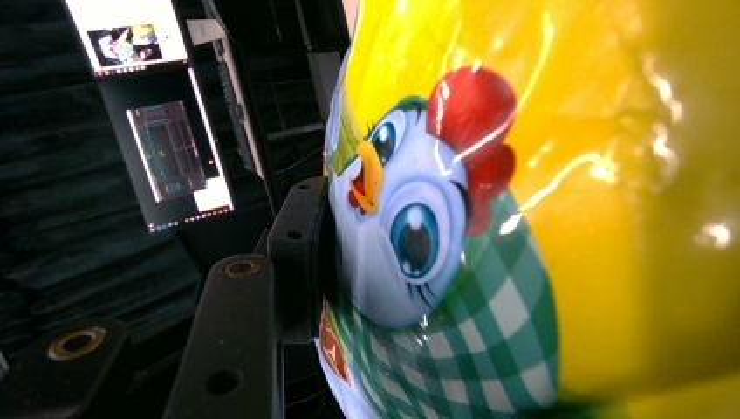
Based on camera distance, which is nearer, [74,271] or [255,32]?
[255,32]

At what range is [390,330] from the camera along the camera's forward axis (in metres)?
0.075

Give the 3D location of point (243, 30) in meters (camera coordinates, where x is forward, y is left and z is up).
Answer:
(1.117, 0.374, 0.531)

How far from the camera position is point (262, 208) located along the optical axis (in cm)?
177.6

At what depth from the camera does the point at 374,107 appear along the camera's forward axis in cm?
7.4

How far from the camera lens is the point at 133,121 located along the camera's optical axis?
1.552 meters

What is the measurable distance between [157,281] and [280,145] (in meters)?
0.971

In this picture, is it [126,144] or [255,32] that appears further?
[126,144]

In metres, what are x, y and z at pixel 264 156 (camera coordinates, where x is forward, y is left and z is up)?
(1.275, 0.354, 0.180)

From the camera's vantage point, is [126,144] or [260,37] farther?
[126,144]

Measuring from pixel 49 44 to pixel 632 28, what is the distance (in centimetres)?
235.3

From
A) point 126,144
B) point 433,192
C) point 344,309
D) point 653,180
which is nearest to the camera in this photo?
point 653,180

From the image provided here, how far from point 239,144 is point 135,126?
0.418 meters

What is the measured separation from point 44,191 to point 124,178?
0.347 meters

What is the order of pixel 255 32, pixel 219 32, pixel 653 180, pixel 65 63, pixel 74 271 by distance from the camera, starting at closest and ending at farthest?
pixel 653 180 → pixel 255 32 → pixel 219 32 → pixel 65 63 → pixel 74 271

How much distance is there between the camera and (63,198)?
5.914ft

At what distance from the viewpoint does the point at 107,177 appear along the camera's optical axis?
1837mm

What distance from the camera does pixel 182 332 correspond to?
7.8cm

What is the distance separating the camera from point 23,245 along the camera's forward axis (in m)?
1.784

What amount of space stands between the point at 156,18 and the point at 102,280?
128.9 centimetres

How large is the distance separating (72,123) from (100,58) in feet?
1.607

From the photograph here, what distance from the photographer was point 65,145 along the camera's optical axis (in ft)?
5.827

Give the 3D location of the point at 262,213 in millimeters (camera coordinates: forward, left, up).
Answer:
(1787, 504, -19)
